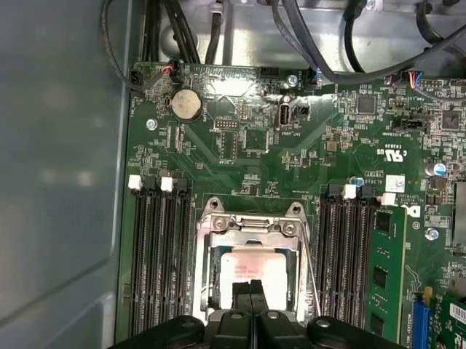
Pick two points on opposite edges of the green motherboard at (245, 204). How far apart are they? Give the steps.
Actual span ≈ 22.6 cm
Opposite edges: (123, 202), (459, 209)
Span in the image = √((459 − 123)² + (209 − 202)²) = 336 px
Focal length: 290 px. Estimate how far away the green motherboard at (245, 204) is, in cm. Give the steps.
Distance from the camera = focal length × actual span / span in the image = 290 × 22.6 / 336 = 19.5 cm
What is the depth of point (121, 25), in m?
0.18
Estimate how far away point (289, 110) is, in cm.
18.3
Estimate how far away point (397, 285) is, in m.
0.16
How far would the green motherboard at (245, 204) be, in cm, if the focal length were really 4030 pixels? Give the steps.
Distance from the camera = focal length × actual span / span in the image = 4030 × 22.6 / 336 = 271.1 cm
